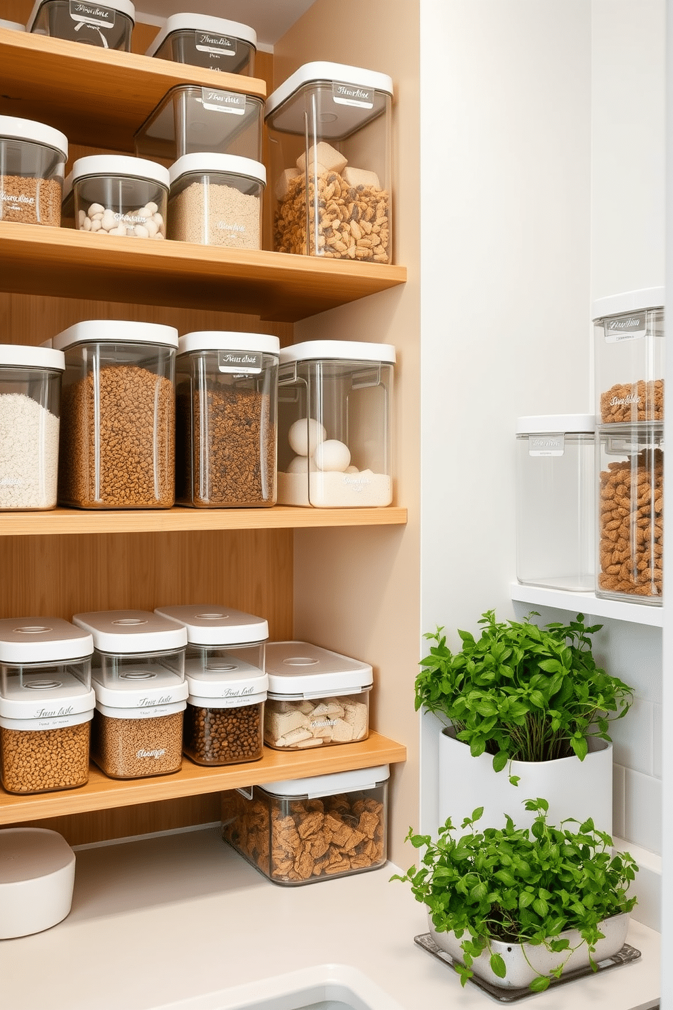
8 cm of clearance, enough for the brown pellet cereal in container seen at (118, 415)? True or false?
False

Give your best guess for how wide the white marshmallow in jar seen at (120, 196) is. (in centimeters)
10.2 cm

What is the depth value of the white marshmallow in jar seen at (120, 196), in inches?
57.0 in

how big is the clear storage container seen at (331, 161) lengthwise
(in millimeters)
222 mm

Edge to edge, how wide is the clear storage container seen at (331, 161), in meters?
0.135 m

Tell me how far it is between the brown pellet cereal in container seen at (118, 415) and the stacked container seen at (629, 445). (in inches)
20.8 in

